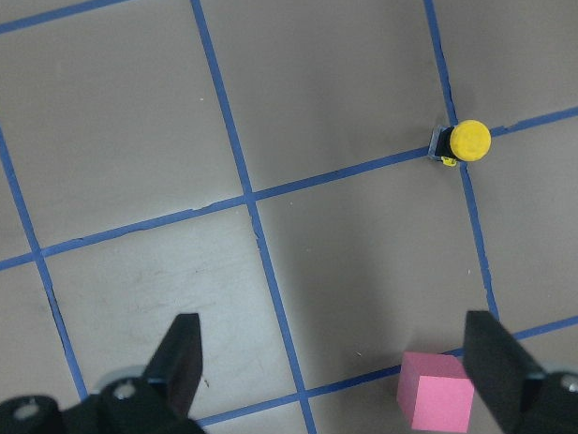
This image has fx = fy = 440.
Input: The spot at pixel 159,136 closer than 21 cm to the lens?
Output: No.
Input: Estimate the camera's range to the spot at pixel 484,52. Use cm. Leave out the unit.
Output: 47.1
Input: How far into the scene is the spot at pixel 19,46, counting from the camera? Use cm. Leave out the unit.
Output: 46.0
